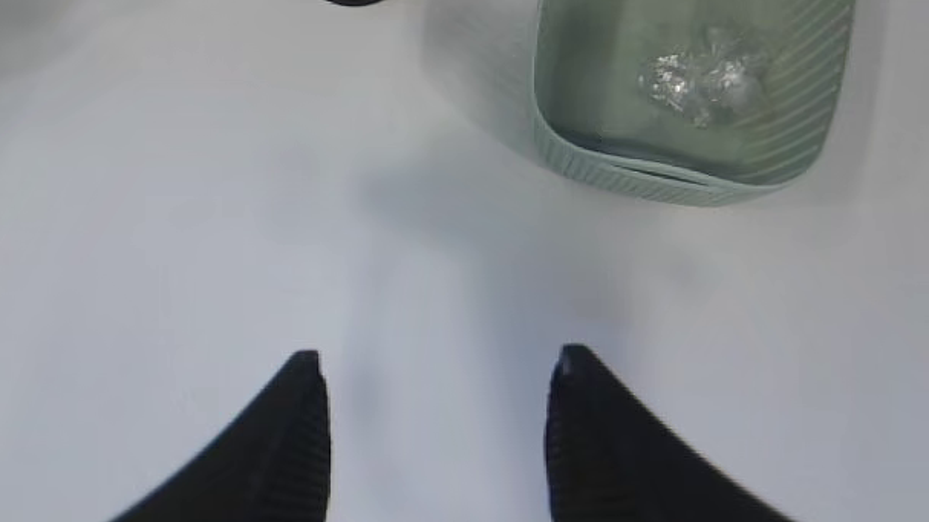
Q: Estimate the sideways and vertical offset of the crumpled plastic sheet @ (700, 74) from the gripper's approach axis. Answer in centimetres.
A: right: 16.8 centimetres / down: 4.0 centimetres
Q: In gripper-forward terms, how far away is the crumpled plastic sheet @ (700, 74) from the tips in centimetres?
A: about 34.9 centimetres
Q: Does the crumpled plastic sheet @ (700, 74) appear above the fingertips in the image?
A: yes
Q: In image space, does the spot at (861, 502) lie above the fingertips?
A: no
